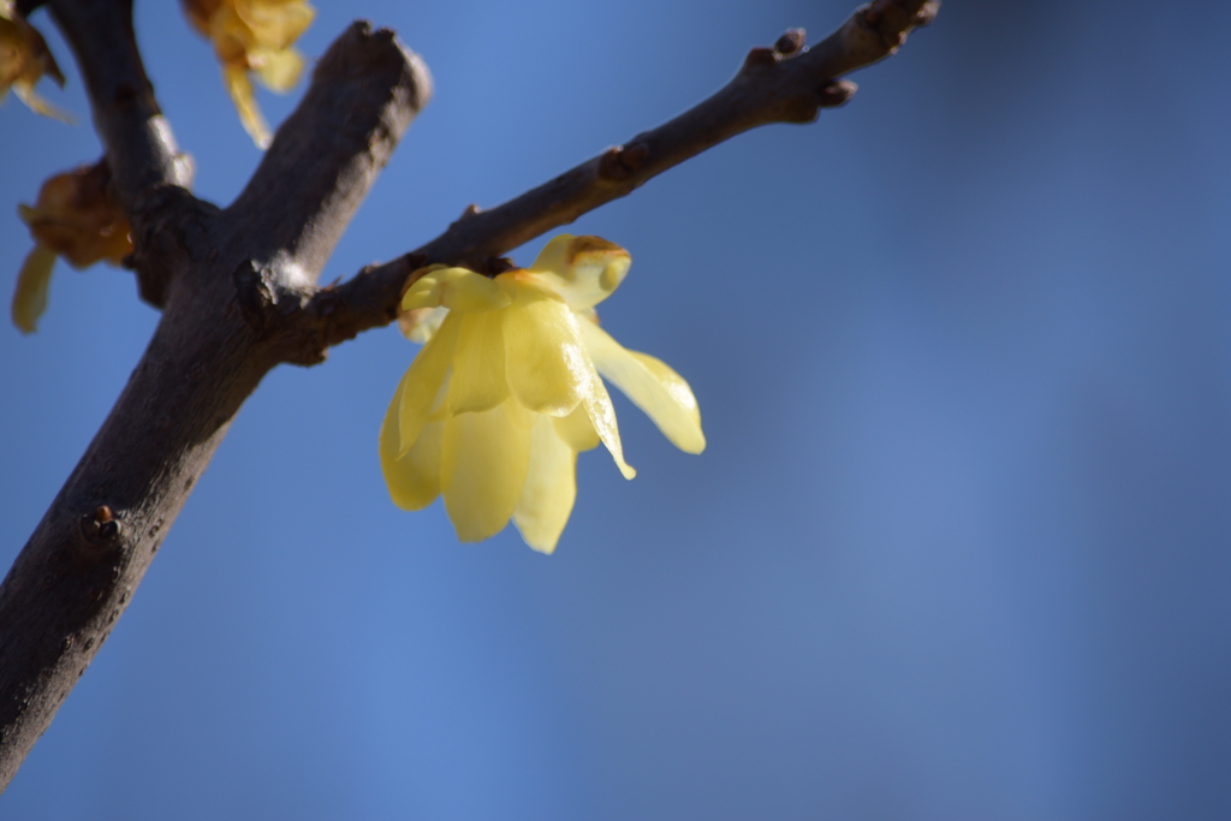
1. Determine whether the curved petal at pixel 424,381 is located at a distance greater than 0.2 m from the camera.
no
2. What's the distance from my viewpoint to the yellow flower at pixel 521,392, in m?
0.076 m or so.
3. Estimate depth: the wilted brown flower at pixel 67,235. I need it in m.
Its depth is about 0.096 m.
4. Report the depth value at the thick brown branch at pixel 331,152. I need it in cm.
Roughly 8.9 cm from the viewpoint.
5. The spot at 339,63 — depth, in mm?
It's roughly 94 mm from the lens.
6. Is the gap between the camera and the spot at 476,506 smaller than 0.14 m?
yes
